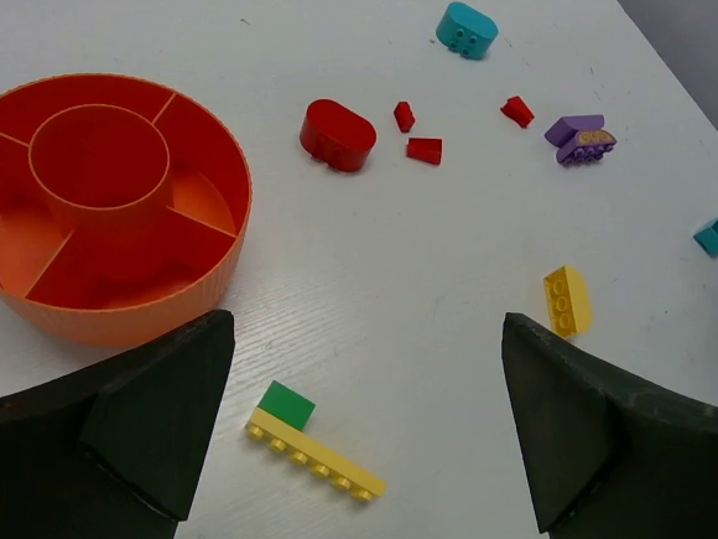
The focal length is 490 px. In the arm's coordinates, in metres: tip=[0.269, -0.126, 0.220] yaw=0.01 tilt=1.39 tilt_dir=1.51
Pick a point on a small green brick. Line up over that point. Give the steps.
Small green brick: pixel (281, 400)
Spot straight below the gripper: (274, 421)
Offset right in the image ≈ 0.002 m
Offset up in the image ≈ 0.013 m
Image right, in the arm's axes = (cos(yaw), sin(yaw)) = (cos(0.01), sin(0.01)) = (1.000, 0.010)
Image up, in the arm's axes = (-sin(yaw), cos(yaw)) = (-0.010, 1.000)
Move = offset right · image right + offset up · image up = 0.002 · (1.000, 0.010) + 0.013 · (-0.010, 1.000) = (0.002, 0.013) m
New position = tip + move = (0.269, -0.126) + (0.002, 0.013) = (0.271, -0.113) m
Length of the move = √(0.002² + 0.013²) = 0.013 m
Lined up already (within 0.02 m)? 0.013 < 0.02, so yes
